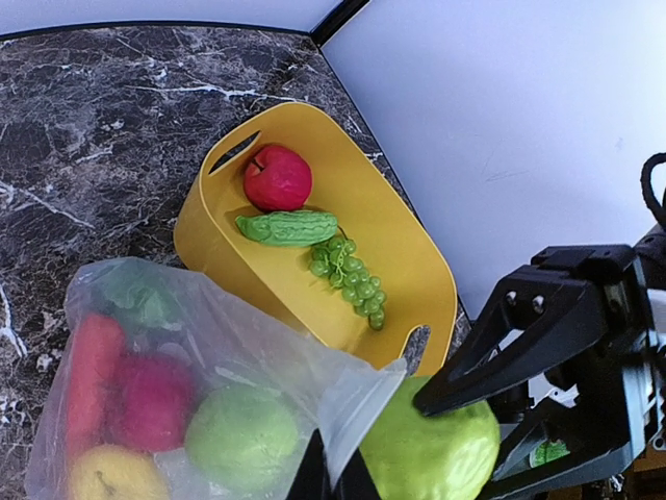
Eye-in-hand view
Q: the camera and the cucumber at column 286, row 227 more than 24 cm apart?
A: yes
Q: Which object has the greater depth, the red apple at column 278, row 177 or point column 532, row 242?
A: point column 532, row 242
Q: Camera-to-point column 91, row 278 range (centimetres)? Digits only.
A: 26.5
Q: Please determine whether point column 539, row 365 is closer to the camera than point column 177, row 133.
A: yes
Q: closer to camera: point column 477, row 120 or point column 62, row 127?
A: point column 62, row 127
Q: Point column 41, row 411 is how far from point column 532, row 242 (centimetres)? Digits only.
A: 74.6
